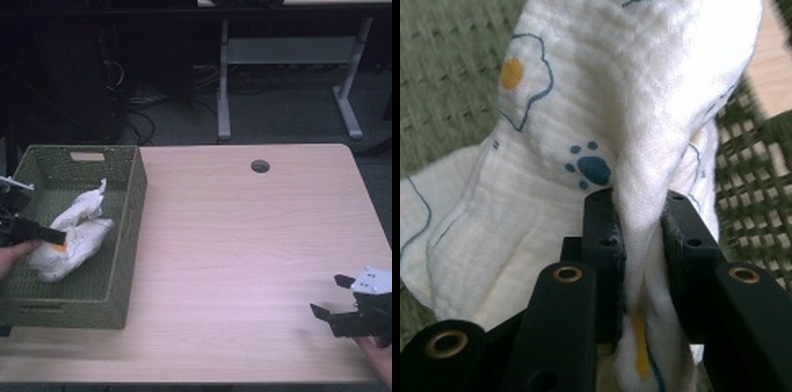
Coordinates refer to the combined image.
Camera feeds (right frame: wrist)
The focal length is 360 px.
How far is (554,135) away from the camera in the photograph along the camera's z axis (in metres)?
0.13

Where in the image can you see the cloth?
[616,123]

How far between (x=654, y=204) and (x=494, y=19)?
7.25 inches

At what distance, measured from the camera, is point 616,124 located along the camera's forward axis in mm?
103

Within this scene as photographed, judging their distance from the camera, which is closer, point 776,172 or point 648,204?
point 648,204

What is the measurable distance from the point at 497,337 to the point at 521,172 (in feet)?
0.30

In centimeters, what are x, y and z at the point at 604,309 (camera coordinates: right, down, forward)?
(0.2, 2.6, 8.3)

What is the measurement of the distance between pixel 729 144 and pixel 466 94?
15.8 centimetres

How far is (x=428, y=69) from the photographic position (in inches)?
7.80

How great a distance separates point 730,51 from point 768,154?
0.373 feet

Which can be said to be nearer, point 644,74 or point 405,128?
point 644,74

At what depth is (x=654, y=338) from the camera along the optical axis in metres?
0.09

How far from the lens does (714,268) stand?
0.253 ft

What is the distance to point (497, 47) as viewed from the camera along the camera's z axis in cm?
21.4

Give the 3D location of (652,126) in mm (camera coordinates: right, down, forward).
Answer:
(15, -18, 91)

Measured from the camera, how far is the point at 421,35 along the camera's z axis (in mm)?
200

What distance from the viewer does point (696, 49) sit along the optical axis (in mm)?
92

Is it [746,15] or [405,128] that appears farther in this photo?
[405,128]
